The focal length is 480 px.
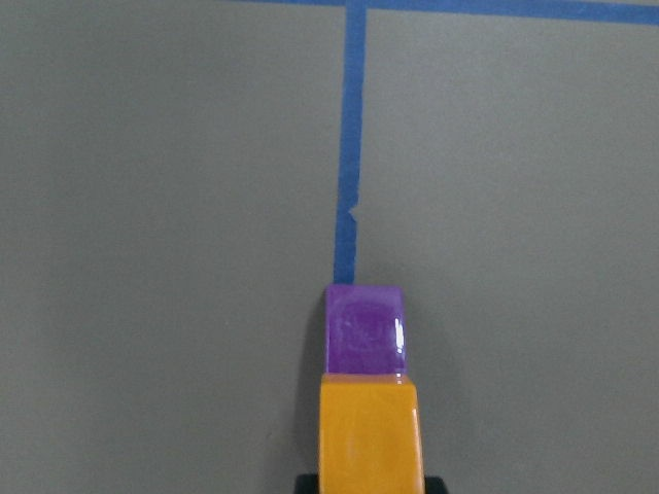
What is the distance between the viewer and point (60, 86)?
219 millimetres

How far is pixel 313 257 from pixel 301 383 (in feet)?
0.18

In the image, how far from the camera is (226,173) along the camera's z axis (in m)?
0.22

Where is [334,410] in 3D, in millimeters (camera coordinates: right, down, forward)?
(1, 52, 149)

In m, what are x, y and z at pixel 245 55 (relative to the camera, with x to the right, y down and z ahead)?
(-0.040, -0.089, 0.223)

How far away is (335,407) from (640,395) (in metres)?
0.15

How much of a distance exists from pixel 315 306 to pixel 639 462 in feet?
0.52

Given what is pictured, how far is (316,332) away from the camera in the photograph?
0.693 feet

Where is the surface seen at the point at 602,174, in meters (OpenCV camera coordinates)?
(0.127, -0.033, 0.222)

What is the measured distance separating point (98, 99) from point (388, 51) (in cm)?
13.7

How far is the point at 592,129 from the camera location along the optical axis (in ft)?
0.73

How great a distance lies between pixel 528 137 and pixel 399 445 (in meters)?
0.15

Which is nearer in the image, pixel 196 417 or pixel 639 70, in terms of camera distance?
pixel 196 417

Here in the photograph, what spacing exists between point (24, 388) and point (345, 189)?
16.5cm

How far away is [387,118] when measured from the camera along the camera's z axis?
222 mm

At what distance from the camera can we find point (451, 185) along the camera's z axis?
0.22 m

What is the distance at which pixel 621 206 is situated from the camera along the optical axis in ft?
0.72

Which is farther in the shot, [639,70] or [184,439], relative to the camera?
[639,70]

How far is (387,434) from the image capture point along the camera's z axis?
146 mm

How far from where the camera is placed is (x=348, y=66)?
224 mm
